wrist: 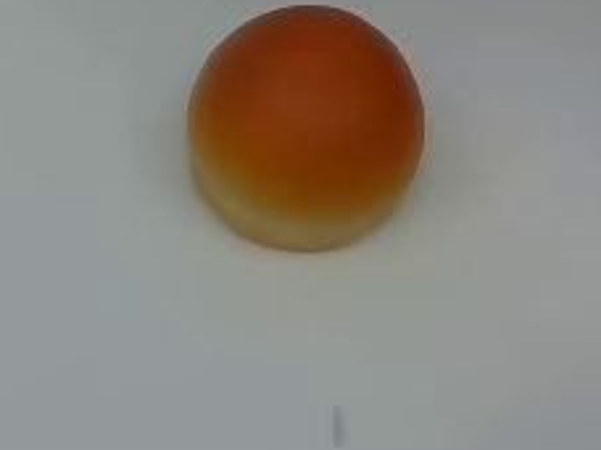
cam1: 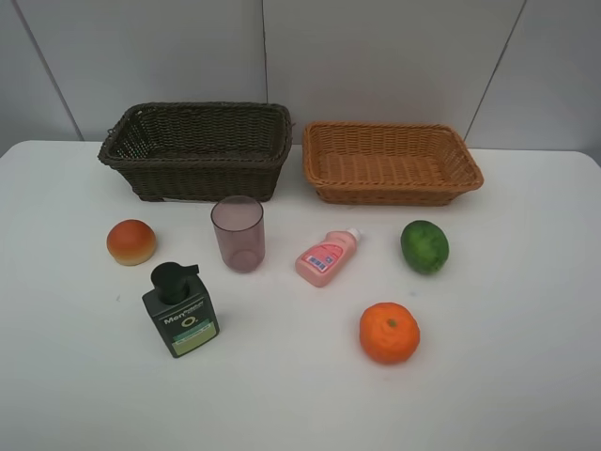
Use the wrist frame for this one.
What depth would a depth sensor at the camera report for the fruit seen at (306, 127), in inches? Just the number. 16.7
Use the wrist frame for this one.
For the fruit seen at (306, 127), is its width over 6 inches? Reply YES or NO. NO
